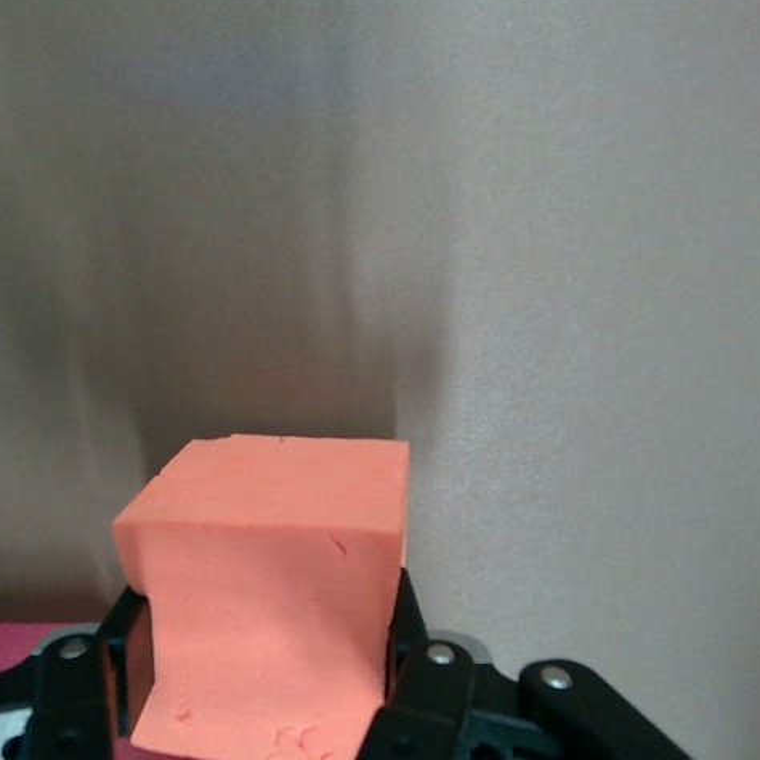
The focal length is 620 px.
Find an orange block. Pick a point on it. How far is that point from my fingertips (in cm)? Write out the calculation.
Where the fingertips would meet: at (273, 617), depth: about 16.4 cm
Orange block: at (263, 542), depth: about 12.8 cm
Ahead = object depth - fingertip depth = 12.8 - 16.4 = -3.6 cm
Right of the fingertips: about 0.0 cm
Down from the fingertips: about -2.9 cm
Distance = sqrt(ahead^2 + right^2 + down^2) = sqrt((-3.6)^2 + 0.0^2 + (-2.9)^2) = 4.6 cm
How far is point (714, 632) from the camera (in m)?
0.196
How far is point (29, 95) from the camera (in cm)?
16.9
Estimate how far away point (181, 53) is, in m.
0.164
